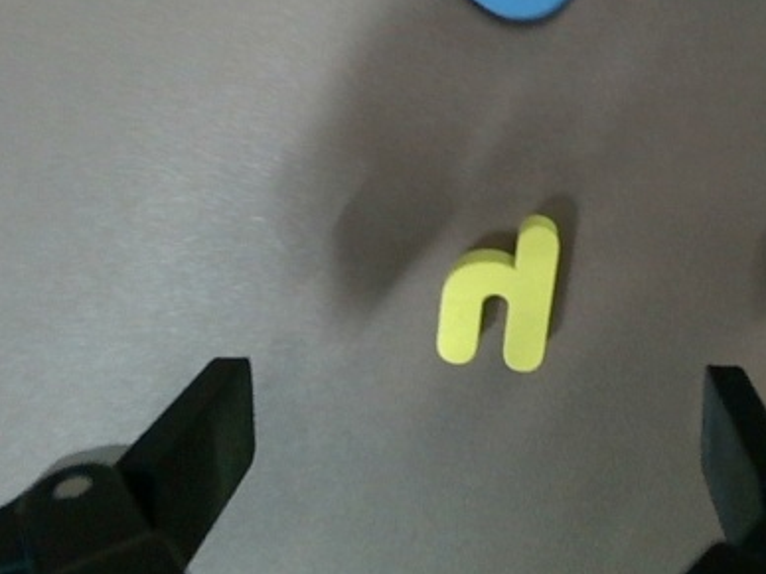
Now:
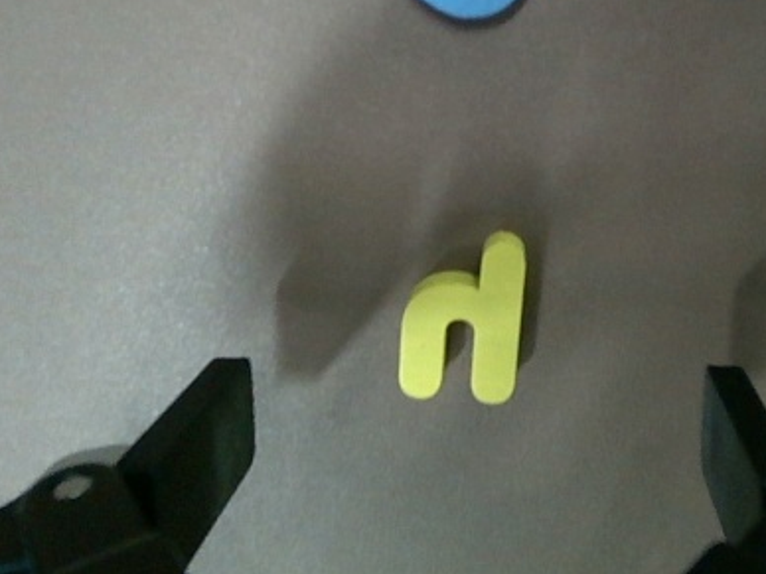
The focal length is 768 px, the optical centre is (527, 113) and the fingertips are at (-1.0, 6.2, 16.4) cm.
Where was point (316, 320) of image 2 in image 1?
[361, 285]
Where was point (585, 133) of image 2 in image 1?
[619, 126]
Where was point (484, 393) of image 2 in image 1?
[515, 361]
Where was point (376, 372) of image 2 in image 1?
[415, 337]
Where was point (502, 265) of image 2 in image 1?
[536, 247]
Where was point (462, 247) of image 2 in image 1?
[500, 226]
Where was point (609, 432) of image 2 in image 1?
[628, 400]
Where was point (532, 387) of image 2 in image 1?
[559, 356]
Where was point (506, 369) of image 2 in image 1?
[536, 341]
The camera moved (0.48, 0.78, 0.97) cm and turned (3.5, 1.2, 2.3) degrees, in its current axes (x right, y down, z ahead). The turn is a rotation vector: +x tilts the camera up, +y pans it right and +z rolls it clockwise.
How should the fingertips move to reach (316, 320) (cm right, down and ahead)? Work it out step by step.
Same point in image 1: (361, 285)
Lens distortion: small
Corrected for the turn = (361, 285) rotated by (-3.5, -1.2, -2.3) degrees = (349, 343)
Parallax in x = 349 − 316 = 33 px
Pixels from centre = 349 − 527 = -178 px
Depth = (focal length × move right − pixels from centre × move ahead) / parallax = (768 × 0.48 − (-178) × 0.97) / 33 = (368.64 − (-172.66)) / 33 = 541.3 / 33 = 16.4 cm
Right of the camera = (x − centre x) × depth / focal length = (316 − 527) × 16.4 / 768 = -4.5 cm
Down from the camera = (y − centre y) × depth / focal length = (320 − 113) × 16.4 / 768 = 4.4 cm
Offset = (right, down, depth) − fingertips = (-4.5, 4.4, 16.4) − (-1.0, 6.2, 16.4) = (-3.5, -1.8, 0.0) cm
Between the fingers? no
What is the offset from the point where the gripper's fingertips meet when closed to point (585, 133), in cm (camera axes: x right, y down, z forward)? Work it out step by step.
Same point in image 1: (619, 126)
Lens distortion: small
Corrected for the turn = (619, 126) rotated by (-3.5, -1.2, -2.3) degrees = (604, 170)
Parallax in y = 170 − 133 = 37 px
Pixels from centre = 170 − 113 = 57 px
Depth = (focal length × move down − pixels from centre × move ahead) / parallax = (768 × 0.78 − 57 × 0.97) / 37 = (599.04 − 55.29) / 37 = 543.75 / 37 = 14.7 cm
Right of the camera = (x − centre x) × depth / focal length = (585 − 527) × 14.7 / 768 = 1.1 cm
Down from the camera = (y − centre y) × depth / focal length = (133 − 113) × 14.7 / 768 = 0.4 cm
Offset = (right, down, depth) − fingertips = (1.1, 0.4, 14.7) − (-1.0, 6.2, 16.4) = (2.1, -5.8, -1.7) cm
Between the fingers? no
